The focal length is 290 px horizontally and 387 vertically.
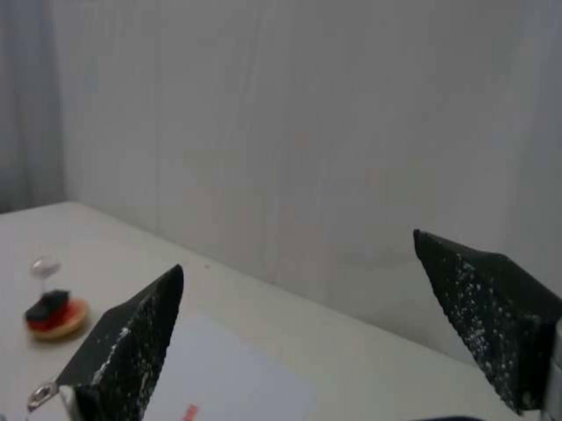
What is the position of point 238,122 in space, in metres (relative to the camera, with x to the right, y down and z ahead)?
(-0.076, -0.120, 0.501)

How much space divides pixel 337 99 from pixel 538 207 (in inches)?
10.82

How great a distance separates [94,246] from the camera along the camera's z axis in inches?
21.88

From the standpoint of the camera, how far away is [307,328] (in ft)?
1.490

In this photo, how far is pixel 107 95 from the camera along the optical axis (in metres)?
0.633

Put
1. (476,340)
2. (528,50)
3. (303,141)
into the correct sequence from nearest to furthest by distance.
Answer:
(476,340), (528,50), (303,141)

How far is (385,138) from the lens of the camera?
407 millimetres

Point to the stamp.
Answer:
(46,286)

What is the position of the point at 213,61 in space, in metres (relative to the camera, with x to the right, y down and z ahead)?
(-0.119, -0.202, 0.501)

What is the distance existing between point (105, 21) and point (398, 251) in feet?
2.221

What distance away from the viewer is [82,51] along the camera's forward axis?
0.648 m

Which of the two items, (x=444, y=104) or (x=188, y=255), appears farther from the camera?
(x=188, y=255)

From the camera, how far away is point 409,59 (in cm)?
37.7

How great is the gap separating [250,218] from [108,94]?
402 millimetres

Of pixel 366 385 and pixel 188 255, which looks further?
pixel 188 255

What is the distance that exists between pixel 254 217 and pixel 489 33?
1.279 feet

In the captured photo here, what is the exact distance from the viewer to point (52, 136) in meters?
0.765

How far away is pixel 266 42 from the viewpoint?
0.456 metres
